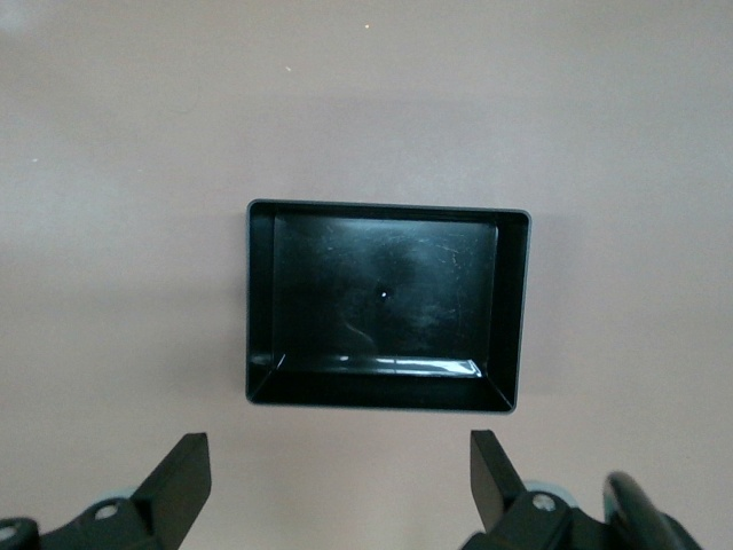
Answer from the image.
camera to the surface at 605,446 distance pls
Measure in centimetres. Answer in a sentence. The distance from the camera to the surface at 605,446 comes out to 63.5 centimetres.
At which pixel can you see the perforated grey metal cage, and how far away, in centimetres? I can't see the perforated grey metal cage here.
Checking: how far is the empty box at pixel 261,309 from my camera right now (centimetres)? Answer in a sentence. Looking through the camera, the empty box at pixel 261,309 is about 58.1 centimetres away.
